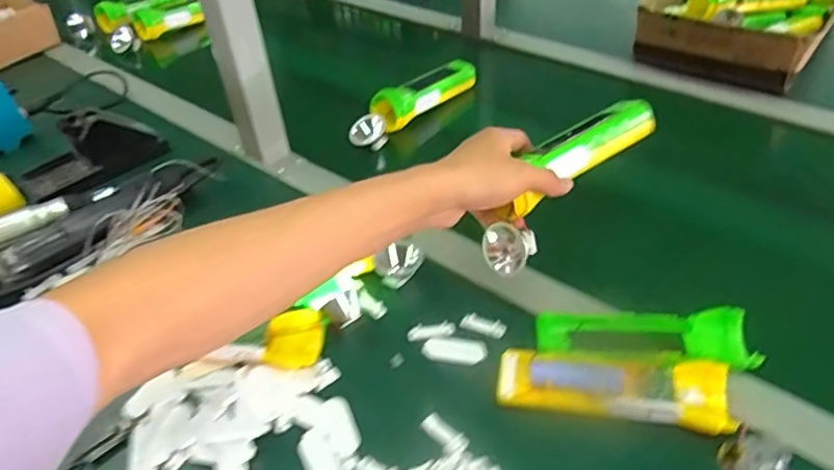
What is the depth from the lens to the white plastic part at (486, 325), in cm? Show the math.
Edge pixels: (461, 319), (505, 332)
Physical size across the view ≈ 3.9 cm
Apparent size = √((505 − 461)² + (332 − 319)²) = 46 px
Focal length ≈ 600 px
Distance = focal length × physical size ÷ apparent size = 600 × 3.9 ÷ 46 = 50.9 cm
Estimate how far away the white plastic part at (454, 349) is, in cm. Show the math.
Edge pixels: (422, 346), (487, 355)
Physical size across the view ≈ 5.4 cm
Apparent size = √((487 − 422)² + (355 − 346)²) = 66 px
Distance = focal length × physical size ÷ apparent size = 600 × 5.4 ÷ 66 = 49.1 cm
